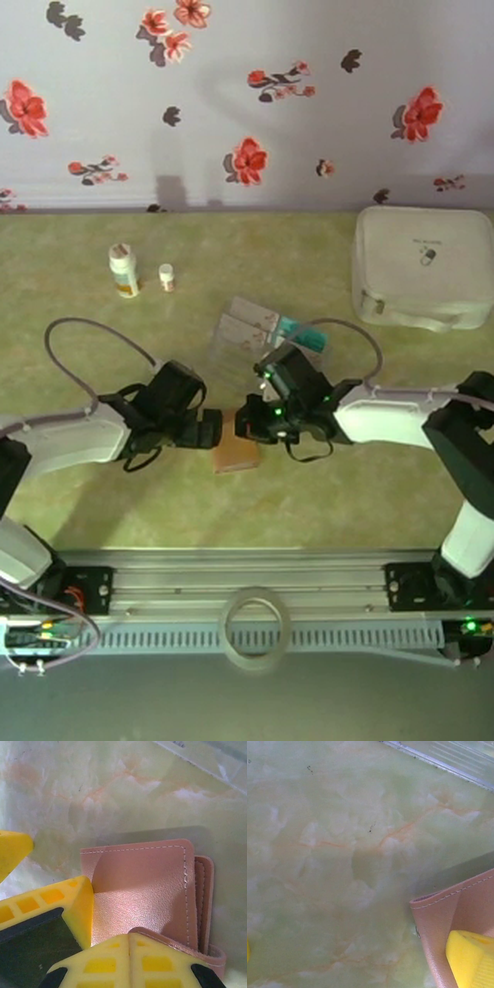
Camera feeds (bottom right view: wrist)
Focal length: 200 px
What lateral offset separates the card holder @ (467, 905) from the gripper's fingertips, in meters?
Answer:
Approximately 0.057 meters right.
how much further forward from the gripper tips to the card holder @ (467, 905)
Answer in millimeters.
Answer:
Close to 5 millimeters.
